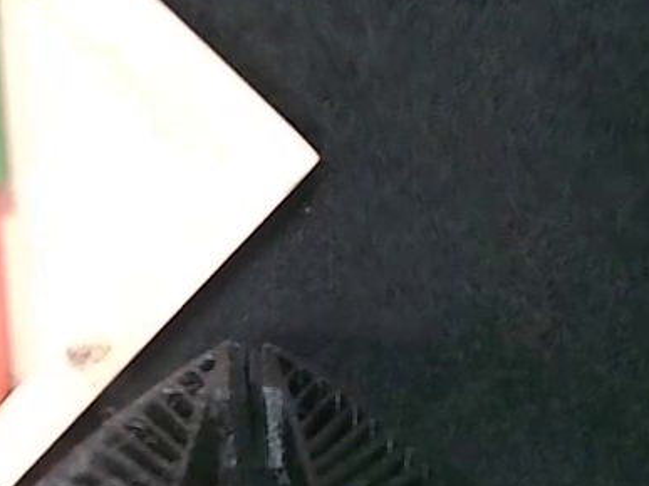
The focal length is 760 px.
Estimate how far from the lens point (77, 424) is. Report lengths in inches.
Answer:
About 5 inches
what depth is point (165, 250) at
Report lengths in inches.
Answer:
About 5 inches
Where along the depth axis is point (193, 369), counting from the camera? Report lengths in inches.
Answer:
About 5 inches
Measure the straight-line distance from point (77, 424) to point (193, 369). Report lengths in inches.
Answer:
About 1 inch
